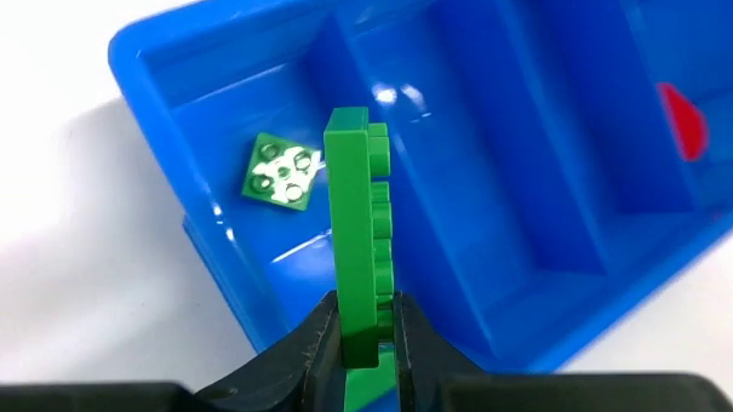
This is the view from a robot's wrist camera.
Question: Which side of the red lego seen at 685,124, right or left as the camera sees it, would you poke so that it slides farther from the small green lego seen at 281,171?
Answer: Left.

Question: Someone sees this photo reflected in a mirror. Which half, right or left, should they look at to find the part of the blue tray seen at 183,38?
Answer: Right.

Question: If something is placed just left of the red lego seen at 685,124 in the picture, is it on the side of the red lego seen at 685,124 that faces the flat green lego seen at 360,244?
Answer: Yes.

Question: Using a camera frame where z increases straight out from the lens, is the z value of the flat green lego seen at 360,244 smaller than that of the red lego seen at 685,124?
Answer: Yes.

